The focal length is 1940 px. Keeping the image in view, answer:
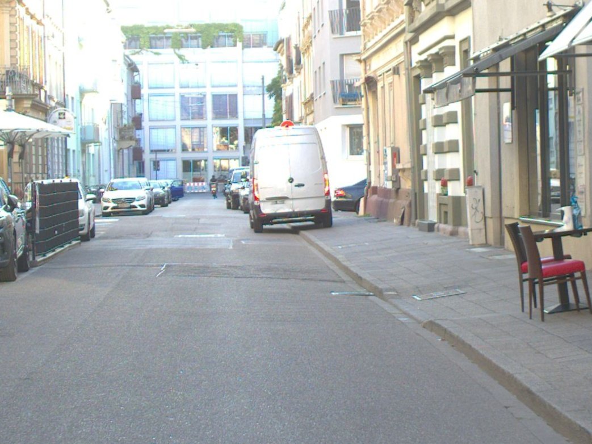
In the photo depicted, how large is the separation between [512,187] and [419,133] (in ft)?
51.2

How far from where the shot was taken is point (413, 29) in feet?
152

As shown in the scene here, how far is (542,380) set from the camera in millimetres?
13438

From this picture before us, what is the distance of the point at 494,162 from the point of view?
3320cm

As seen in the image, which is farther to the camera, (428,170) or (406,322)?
(428,170)

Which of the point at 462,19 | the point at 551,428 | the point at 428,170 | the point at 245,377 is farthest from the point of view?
the point at 428,170

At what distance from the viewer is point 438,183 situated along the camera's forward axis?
1719 inches

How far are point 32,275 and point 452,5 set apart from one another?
11308mm

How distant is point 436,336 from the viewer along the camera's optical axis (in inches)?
721

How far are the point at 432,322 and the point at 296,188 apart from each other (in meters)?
28.8

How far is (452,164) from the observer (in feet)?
129

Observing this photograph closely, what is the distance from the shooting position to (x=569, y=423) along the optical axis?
1179 cm

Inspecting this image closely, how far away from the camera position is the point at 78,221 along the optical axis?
37.9 meters

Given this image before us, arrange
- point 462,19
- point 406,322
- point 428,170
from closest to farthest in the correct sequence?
point 406,322, point 462,19, point 428,170

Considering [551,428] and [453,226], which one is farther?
[453,226]

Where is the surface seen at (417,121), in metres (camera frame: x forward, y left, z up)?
(47.76, -2.98, 2.45)

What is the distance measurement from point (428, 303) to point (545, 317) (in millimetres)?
4656

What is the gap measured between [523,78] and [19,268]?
8134 millimetres

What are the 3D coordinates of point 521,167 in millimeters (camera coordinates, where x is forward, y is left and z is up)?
(29964, -3462, 835)

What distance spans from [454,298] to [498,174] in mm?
10056

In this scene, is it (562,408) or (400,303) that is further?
(400,303)

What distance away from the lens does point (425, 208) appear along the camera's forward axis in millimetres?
44151

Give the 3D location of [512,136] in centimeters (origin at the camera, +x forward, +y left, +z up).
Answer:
(3163, -352, 138)
